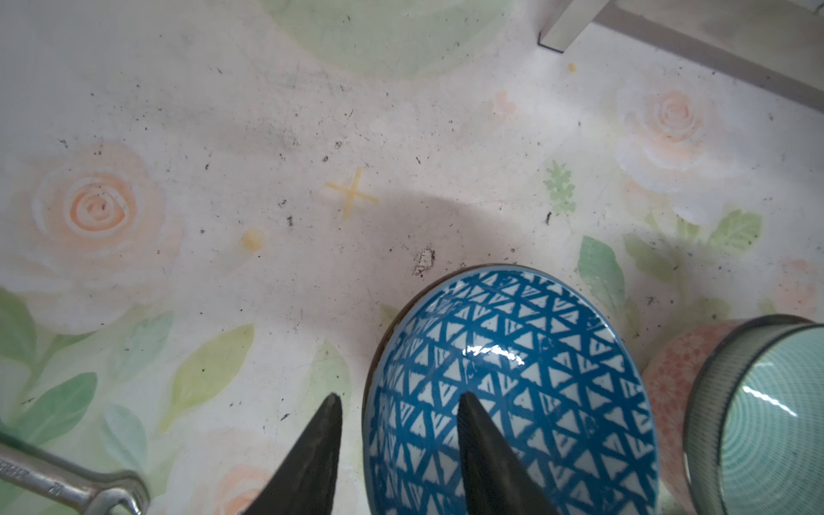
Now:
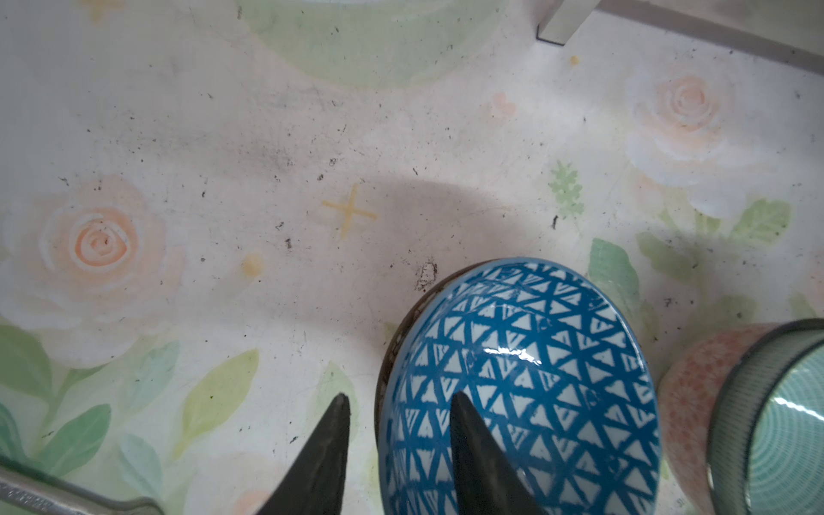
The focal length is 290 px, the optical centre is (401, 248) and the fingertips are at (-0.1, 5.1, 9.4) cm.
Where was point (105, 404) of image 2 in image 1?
[91, 372]
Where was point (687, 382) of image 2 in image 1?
[666, 371]
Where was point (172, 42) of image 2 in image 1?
[184, 15]
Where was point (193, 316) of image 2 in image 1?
[189, 287]
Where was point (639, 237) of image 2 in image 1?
[625, 238]
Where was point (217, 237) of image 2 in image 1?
[219, 210]
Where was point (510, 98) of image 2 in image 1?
[511, 97]
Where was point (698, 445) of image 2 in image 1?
[675, 428]
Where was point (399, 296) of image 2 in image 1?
[397, 279]
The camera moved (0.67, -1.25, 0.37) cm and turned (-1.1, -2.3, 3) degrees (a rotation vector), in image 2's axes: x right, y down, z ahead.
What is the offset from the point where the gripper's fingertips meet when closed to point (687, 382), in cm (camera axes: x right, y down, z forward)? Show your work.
In image 1: (666, 371)
Lens distortion: small
Without the rotation = (666, 371) rotated by (1.1, 2.3, -3) degrees = (692, 354)
Disparity in y = 354 - 382 = -28 px
Pixels from centre = 354 - 248 = 106 px
Depth = (focal length * move down - pixels from centre * move ahead) / disparity = (290 * (-1.25) - 106 * 0.37) / (-28) = (-362.5 - 39.22) / (-28) = -401.72 / (-28) = 14.3 cm
Right of the camera: about 14.2 cm
Down from the camera: about 6.2 cm
From the fingertips = (right, down, depth) - fingertips = (14.2, 6.2, 14.3) - (-0.1, 5.1, 9.4) = (14.3, 1.1, 4.9) cm
Is that point where the fingertips would close? no
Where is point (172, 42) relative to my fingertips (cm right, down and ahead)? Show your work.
In image 1: (184, 15)
Lens distortion: small, but non-square pixels can throw off triangulation
Depth: about 17.3 cm
Right of the camera: about -13.7 cm
Down from the camera: about -11.5 cm
From the fingertips = (right, down, depth) - fingertips = (-13.7, -11.5, 17.3) - (-0.1, 5.1, 9.4) = (-13.6, -16.6, 7.9) cm
Is that point where the fingertips would close? no
